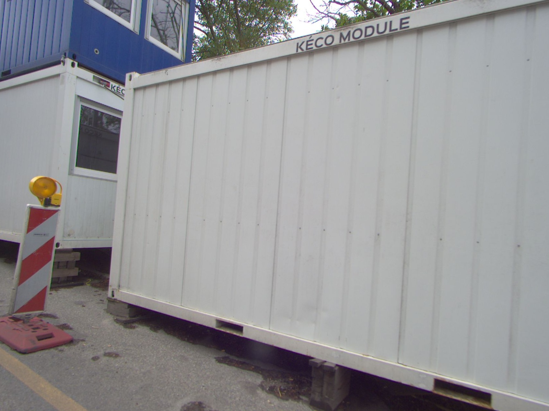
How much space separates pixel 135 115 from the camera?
172 inches

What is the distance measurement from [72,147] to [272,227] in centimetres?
399

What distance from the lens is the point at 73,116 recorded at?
545 centimetres

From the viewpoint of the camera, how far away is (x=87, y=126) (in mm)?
8945

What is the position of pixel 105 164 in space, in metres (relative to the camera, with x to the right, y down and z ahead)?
(-3.88, -0.90, 7.92)

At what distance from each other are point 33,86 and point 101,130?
2903 mm

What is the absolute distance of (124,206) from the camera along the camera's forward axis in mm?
4367

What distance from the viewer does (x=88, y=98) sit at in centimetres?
562

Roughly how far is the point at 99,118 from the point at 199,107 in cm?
570

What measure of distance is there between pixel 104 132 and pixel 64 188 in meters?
3.70

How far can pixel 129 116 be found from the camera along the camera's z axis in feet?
14.5

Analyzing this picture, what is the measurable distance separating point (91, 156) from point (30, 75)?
210cm

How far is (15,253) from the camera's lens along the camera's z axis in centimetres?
724

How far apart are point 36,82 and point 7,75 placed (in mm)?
1272

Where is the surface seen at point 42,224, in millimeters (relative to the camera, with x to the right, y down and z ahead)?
(-2282, 180, 3407)

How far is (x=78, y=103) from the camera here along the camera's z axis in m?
5.49

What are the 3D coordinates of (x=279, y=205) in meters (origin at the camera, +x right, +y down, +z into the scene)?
(0.04, 0.00, 3.16)

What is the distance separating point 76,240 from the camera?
551 centimetres
